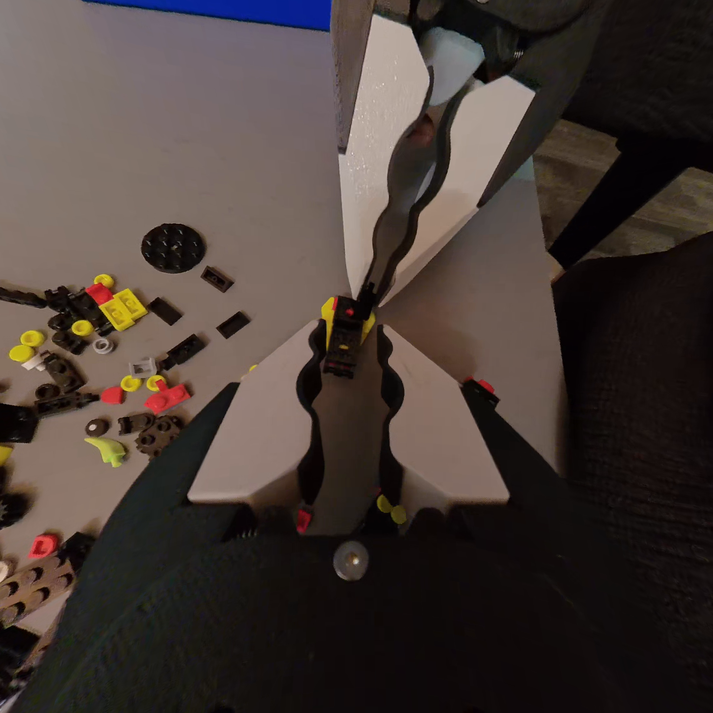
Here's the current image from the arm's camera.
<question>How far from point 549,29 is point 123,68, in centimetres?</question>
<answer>26.7 cm.</answer>
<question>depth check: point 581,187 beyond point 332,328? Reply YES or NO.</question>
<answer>YES.</answer>
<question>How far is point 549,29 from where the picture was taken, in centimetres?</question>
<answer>9.9 cm.</answer>
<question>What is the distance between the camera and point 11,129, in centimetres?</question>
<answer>17.7 cm.</answer>
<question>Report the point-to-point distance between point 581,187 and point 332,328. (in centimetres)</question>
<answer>178.6 cm.</answer>
